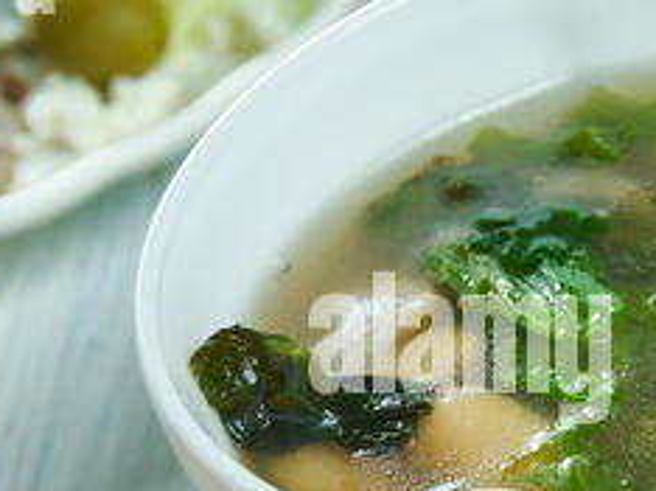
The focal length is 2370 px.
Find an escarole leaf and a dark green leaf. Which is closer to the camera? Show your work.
Escarole leaf: pixel (634, 116), depth: about 28.6 cm
Dark green leaf: pixel (292, 399), depth: about 23.9 cm
Compare the depths: 23.9 < 28.6
Closer to the camera: dark green leaf
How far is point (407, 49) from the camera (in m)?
0.269
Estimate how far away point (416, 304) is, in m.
0.263
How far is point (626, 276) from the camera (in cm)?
26.2
